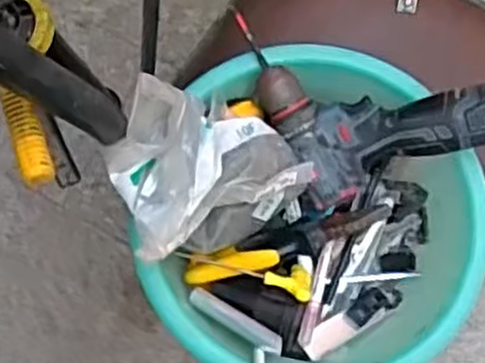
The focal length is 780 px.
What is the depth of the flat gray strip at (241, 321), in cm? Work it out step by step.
Edges: (190, 293), (281, 349)
Real size ≈ 9.8 cm
Size in pixels = sqrt((281 - 190)^2 + (349 - 293)^2) = 107 px
Depth = focal length * real size / size in pixels = 780 * 9.8 / 107 = 71.4 cm
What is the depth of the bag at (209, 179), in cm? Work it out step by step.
Edges: (105, 167), (313, 167)
Real size ≈ 18.1 cm
Size in pixels = 313 - 105 = 208 px
Depth = focal length * real size / size in pixels = 780 * 18.1 / 208 = 67.9 cm
